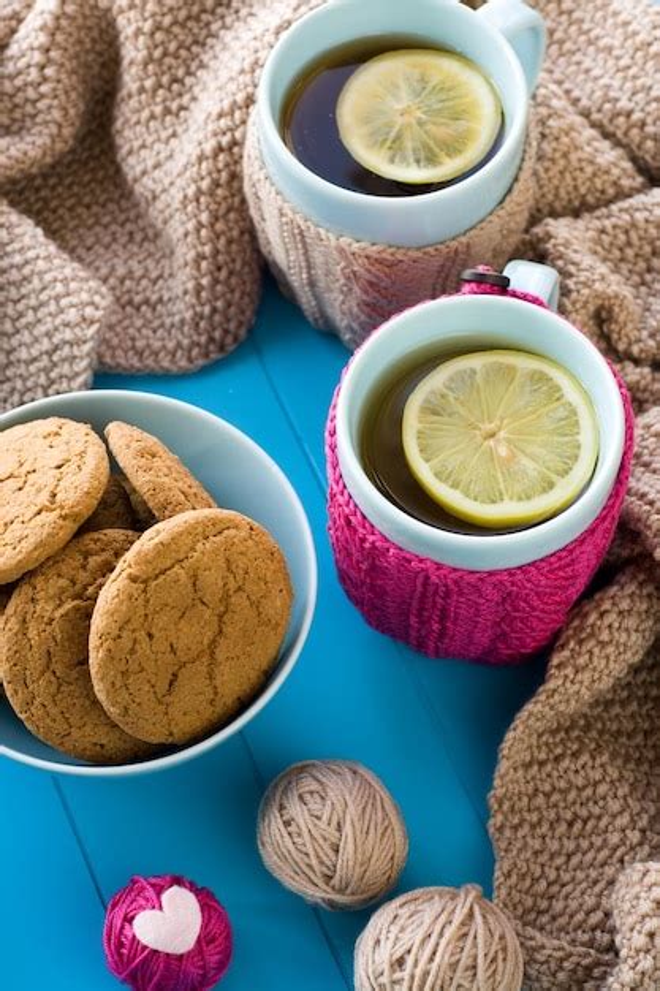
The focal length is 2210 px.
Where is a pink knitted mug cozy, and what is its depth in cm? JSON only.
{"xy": [466, 594], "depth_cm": 67.1}
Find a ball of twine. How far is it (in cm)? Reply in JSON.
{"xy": [439, 944], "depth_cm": 67.3}
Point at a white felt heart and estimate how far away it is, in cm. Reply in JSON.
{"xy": [170, 922], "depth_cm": 68.2}
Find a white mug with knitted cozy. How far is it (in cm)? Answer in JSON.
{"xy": [469, 565], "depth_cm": 66.1}
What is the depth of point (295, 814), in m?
0.698
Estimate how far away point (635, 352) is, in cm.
77.1
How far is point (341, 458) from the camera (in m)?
0.672
